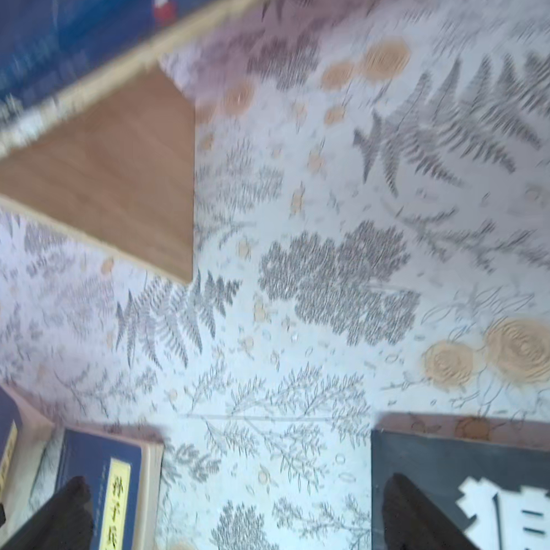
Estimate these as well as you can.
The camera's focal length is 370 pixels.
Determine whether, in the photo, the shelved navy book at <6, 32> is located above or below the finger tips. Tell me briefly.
In the photo, the shelved navy book at <6, 32> is above the finger tips.

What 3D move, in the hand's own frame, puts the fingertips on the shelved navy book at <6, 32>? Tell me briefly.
Move 8.5 cm left, 10.6 cm up and 9.6 cm forward.

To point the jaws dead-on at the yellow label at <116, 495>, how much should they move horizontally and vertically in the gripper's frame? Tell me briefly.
You'd move 10.8 cm left and 21.1 cm down.

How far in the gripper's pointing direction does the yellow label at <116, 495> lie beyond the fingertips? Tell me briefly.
Approx. 15.3 cm.

